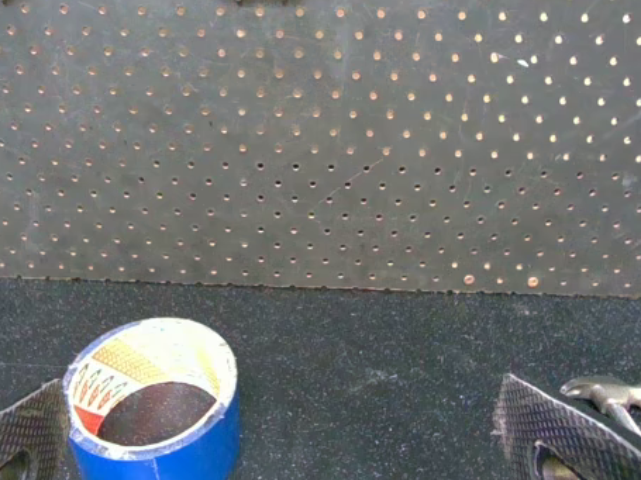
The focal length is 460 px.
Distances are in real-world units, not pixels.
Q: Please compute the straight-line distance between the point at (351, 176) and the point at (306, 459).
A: ~0.191 metres.
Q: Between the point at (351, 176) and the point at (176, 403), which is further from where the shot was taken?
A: The point at (351, 176).
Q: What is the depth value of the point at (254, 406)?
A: ~0.277 metres.
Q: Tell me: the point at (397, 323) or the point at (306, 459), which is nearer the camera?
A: The point at (306, 459).
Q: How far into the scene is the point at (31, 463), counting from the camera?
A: ~0.079 metres.
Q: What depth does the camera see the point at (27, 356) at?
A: ~0.298 metres.
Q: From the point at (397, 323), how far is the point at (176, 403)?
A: ~0.168 metres.
